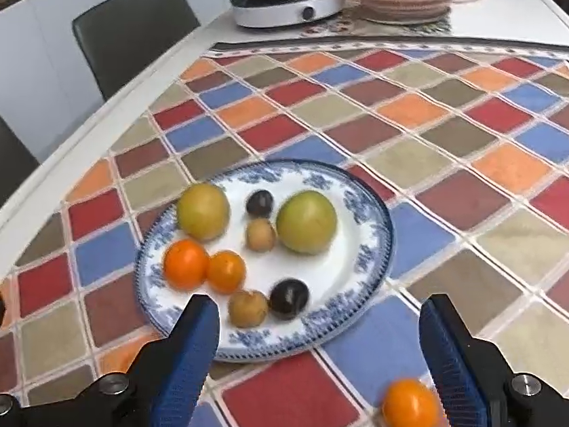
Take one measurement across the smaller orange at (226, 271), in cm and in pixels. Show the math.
Actual span ≈ 3.3 cm
Opposite edges: (226, 250), (226, 293)
Span in the image = 293 - 250 = 43 px
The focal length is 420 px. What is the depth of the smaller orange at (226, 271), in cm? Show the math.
Distance = focal length · actual span / span in the image = 420 · 3.3 / 43 = 32.2 cm
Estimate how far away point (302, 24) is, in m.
0.83
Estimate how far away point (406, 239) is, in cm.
33.8
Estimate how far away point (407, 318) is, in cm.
28.0
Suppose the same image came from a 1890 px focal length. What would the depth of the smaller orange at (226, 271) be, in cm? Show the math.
Distance = focal length · actual span / span in the image = 1890 · 3.3 / 43 = 145.0 cm
